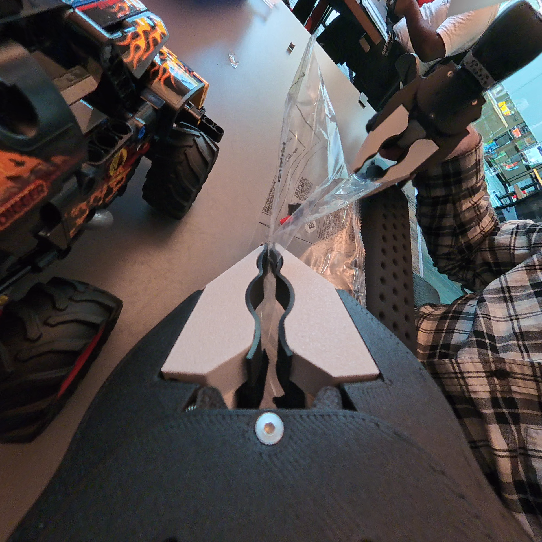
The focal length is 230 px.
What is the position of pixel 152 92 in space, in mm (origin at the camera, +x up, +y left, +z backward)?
(72, 48, -91)

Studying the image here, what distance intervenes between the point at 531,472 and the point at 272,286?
294 mm

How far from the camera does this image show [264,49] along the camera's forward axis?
1.037 ft

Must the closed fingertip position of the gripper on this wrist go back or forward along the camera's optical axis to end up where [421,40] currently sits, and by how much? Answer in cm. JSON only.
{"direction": "forward", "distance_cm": 94.5}

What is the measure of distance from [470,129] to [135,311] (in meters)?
0.435

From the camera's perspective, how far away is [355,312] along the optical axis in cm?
8.4

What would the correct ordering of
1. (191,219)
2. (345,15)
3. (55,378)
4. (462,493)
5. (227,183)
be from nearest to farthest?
(462,493)
(55,378)
(191,219)
(227,183)
(345,15)

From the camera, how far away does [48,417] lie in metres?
0.077

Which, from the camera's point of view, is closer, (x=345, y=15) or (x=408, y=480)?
(x=408, y=480)

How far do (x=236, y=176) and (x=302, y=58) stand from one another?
0.314 metres

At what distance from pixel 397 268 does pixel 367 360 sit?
9.92 inches

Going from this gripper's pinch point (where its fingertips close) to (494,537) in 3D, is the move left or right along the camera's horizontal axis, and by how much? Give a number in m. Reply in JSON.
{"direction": "right", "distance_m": 0.037}

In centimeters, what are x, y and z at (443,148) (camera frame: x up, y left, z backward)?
(14.2, -20.2, -26.5)

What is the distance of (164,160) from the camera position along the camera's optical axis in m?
0.121

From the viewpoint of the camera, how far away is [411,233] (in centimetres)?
176.4

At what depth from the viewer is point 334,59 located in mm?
1363

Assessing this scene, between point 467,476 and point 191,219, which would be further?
point 191,219

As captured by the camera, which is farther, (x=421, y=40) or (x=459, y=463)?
(x=421, y=40)

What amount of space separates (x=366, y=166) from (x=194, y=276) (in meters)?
0.335

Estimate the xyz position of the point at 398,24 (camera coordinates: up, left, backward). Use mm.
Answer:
(1278, -659, -1178)

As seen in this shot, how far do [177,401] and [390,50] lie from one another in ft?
5.910

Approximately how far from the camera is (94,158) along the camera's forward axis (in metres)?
0.072

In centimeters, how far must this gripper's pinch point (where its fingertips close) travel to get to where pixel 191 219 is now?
6.7

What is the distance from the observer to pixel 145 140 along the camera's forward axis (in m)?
0.093

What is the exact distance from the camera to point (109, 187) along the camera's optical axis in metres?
0.084

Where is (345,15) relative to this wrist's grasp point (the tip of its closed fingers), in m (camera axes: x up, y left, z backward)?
(1.210, -0.360, -0.940)

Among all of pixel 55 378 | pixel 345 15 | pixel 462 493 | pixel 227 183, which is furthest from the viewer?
pixel 345 15
